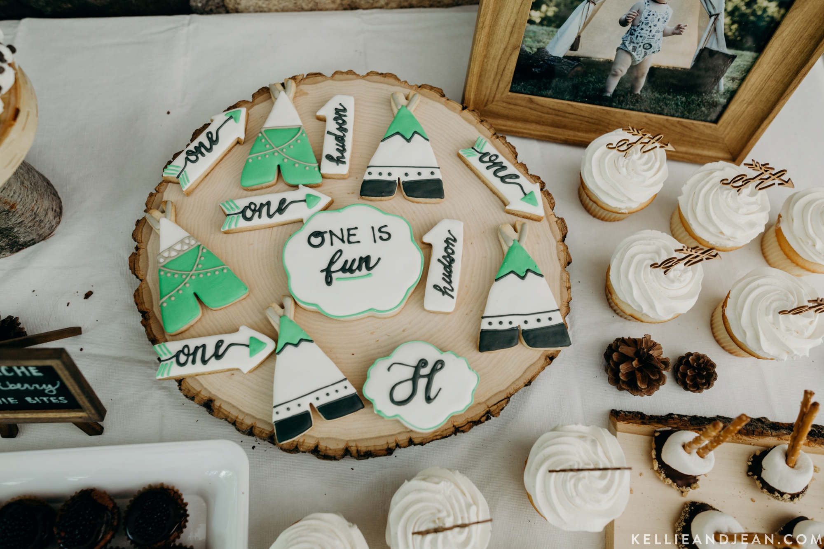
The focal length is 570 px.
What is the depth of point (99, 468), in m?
0.39
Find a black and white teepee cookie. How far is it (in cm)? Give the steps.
Pixel: (304, 378)
Edge pixels: (284, 296), (310, 426)
Size in the image = √((310 − 284)² + (426 − 296)²) = 133 px
Real size ≈ 9.2 cm
Distance from the camera = focal length × real size / size in the image = 570 × 9.2 / 133 = 39.4 cm
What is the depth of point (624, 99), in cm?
52.1
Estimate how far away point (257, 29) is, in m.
0.62
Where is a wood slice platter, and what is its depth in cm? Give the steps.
Pixel: (363, 331)
Edge pixels: (142, 311), (564, 229)
Size in the image = √((564 − 142)² + (311 − 229)²) = 430 px
Real size ≈ 33.1 cm
Distance from the camera = focal length × real size / size in the image = 570 × 33.1 / 430 = 43.9 cm
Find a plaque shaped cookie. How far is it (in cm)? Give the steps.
Pixel: (353, 263)
Edge pixels: (284, 265), (422, 260)
Size in the image = √((422 − 284)² + (265 − 260)²) = 138 px
Real size ≈ 10.5 cm
Distance from the camera = focal length × real size / size in the image = 570 × 10.5 / 138 = 43.4 cm
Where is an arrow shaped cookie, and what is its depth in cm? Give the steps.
Pixel: (213, 353)
Edge pixels: (160, 362), (274, 344)
Size in the image = √((274 − 160)² + (362 − 344)²) = 115 px
Real size ≈ 8.2 cm
Distance from the camera = focal length × real size / size in the image = 570 × 8.2 / 115 = 40.6 cm
